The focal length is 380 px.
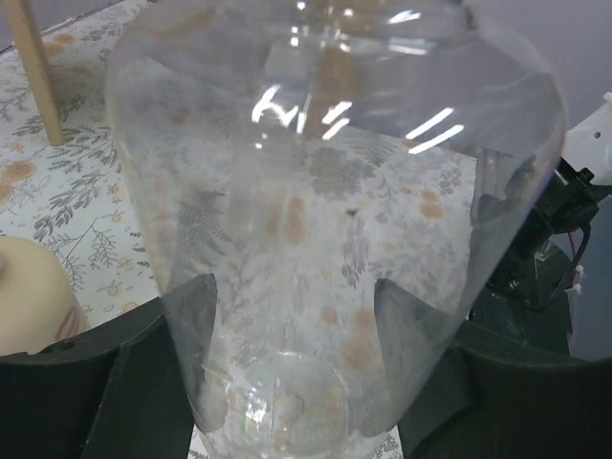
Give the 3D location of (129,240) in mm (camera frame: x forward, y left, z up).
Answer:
(384, 174, -8)

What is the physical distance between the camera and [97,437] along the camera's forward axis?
2.60 inches

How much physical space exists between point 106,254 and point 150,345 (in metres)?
0.324

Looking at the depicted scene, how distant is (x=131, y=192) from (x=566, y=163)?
47.7 centimetres

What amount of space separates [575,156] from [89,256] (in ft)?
1.674

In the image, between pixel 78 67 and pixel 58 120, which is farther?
pixel 78 67

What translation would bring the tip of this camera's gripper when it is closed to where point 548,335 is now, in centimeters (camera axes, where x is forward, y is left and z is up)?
(28.5, -29.4, -10.2)

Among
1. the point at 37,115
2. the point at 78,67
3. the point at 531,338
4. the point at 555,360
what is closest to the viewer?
the point at 555,360

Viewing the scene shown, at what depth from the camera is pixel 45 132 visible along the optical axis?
447mm

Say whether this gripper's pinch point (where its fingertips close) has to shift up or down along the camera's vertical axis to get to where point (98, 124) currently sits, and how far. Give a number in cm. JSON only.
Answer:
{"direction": "up", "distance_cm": 15.6}

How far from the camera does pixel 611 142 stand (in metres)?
0.366

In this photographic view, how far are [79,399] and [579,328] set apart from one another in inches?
21.84

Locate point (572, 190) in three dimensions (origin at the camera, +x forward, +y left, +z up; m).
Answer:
(0.398, -0.294, 0.045)

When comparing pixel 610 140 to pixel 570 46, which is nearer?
pixel 610 140

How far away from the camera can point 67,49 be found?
1.829ft

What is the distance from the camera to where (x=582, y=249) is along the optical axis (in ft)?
1.543

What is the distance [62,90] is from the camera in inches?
19.70

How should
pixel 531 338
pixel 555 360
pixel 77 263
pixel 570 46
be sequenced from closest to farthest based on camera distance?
pixel 555 360 < pixel 77 263 < pixel 531 338 < pixel 570 46

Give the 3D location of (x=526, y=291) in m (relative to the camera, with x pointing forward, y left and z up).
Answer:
(0.461, -0.283, -0.072)

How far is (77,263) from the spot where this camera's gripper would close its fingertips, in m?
0.294

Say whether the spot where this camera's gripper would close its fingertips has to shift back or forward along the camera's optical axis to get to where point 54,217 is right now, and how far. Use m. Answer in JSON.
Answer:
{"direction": "forward", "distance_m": 0.230}

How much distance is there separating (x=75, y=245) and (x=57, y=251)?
0.62 inches

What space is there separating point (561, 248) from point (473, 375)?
1.936ft

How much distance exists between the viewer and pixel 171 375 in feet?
0.323

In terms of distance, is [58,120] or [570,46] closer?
[58,120]

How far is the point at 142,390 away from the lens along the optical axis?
80mm

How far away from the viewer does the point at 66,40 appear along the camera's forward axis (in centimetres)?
56.9
